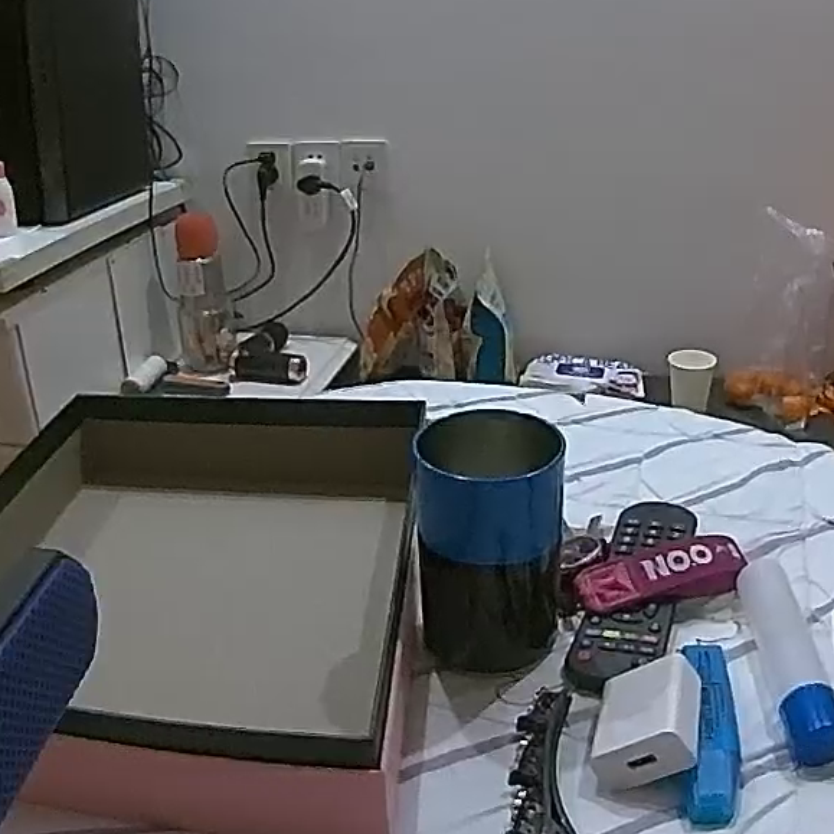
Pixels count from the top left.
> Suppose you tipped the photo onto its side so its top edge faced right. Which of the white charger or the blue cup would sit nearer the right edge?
the blue cup
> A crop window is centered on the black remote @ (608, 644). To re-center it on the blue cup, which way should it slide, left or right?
left
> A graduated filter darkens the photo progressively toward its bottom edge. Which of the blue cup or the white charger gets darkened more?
the white charger
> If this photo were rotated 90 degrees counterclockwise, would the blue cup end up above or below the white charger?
below
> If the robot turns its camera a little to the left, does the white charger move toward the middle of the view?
no
